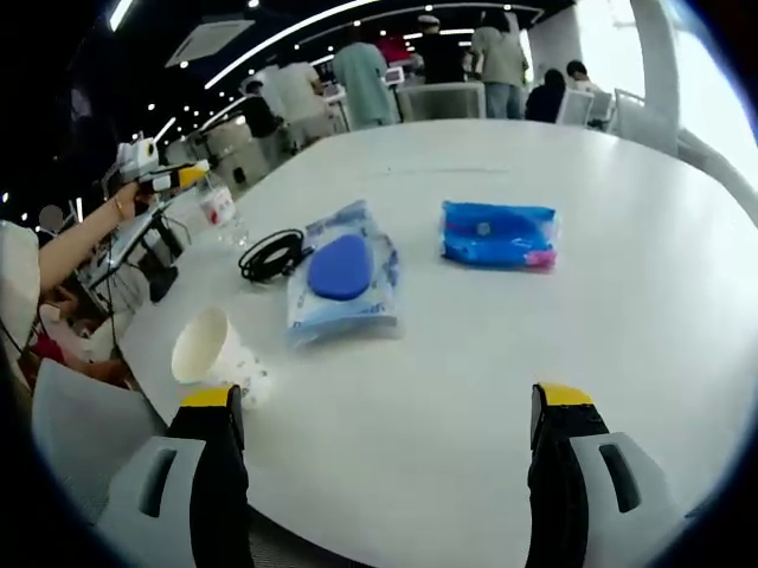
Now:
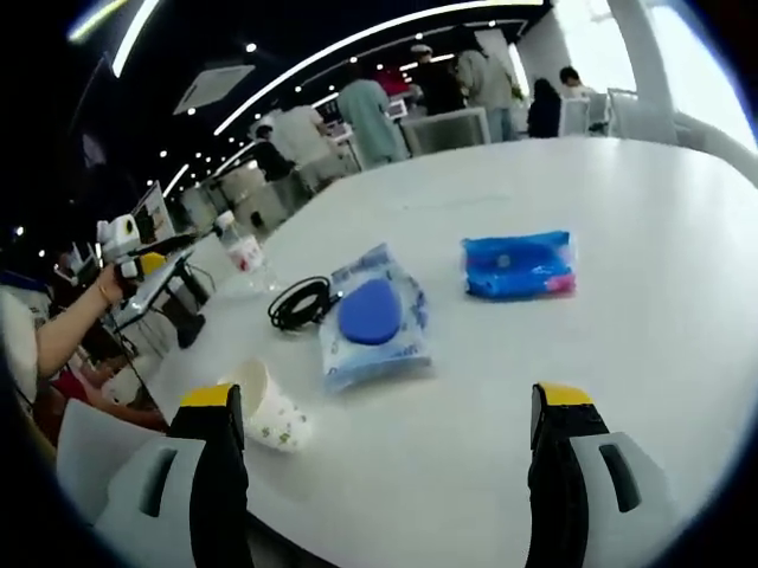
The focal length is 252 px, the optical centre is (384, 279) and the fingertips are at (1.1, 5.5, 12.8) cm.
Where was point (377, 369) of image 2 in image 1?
[343, 325]
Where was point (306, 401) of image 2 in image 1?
[267, 354]
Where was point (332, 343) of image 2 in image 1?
[299, 297]
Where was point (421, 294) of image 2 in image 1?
[394, 252]
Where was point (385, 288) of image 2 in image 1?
[359, 244]
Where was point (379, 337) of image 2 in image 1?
[347, 293]
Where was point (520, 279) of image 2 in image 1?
[499, 249]
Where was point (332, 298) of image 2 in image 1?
[304, 251]
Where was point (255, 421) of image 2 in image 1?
[213, 371]
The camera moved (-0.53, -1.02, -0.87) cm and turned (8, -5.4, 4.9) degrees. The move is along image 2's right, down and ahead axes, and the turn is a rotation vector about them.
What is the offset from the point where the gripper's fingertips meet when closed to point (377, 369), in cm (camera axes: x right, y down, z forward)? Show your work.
Match in image 1: (343, 325)
Lens distortion: small
With the camera's turn undone = (343, 325) rotated by (-8, 5.4, -4.9) degrees = (372, 364)
Shift in x = 372 - 377 = -5 px, too small to triangulate
Estimated depth ≈ 21.4 cm
Right of the camera ≈ -0.6 cm
Down from the camera ≈ 8.0 cm
From the fingertips = (right, down, depth) - fingertips = (-0.6, 8.0, 21.4) - (1.1, 5.5, 12.8) = (-1.7, 2.5, 8.6) cm
If I closed now, would that point be between the fingertips? no
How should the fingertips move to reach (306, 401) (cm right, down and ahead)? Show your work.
Match in image 1: (267, 354)
Lens distortion: too large to triangulate
Estimated depth ≈ 23.0 cm
Right of the camera ≈ -8.1 cm
Down from the camera ≈ 12.7 cm
From the fingertips = (right, down, depth) - fingertips = (-8.1, 12.7, 23.0) - (1.1, 5.5, 12.8) = (-9.2, 7.2, 10.2) cm
If I closed now, would that point be between the fingertips? no
